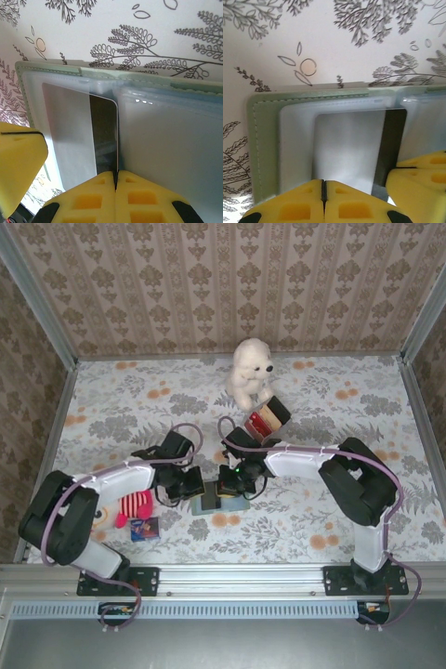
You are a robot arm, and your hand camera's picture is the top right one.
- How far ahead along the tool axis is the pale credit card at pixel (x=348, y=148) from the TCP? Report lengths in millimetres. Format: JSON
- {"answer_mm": 19}
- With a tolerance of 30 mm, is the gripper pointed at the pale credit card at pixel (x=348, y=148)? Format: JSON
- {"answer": true}
